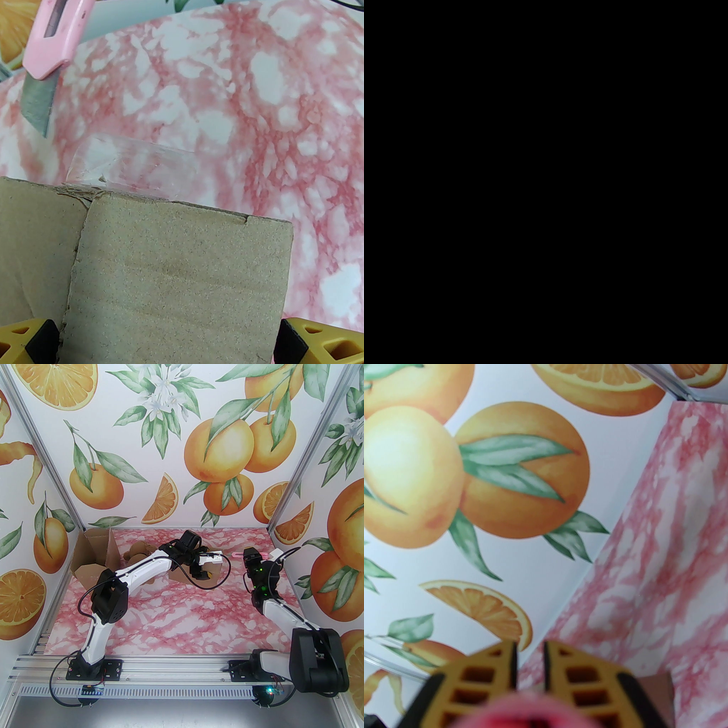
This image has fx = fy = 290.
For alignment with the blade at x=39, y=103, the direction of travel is left.
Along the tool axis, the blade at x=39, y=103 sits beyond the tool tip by 41 mm.
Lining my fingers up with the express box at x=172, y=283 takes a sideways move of 7 mm to the right.
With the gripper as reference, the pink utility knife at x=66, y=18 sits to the left.
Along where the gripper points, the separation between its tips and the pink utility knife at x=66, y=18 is 48 mm.
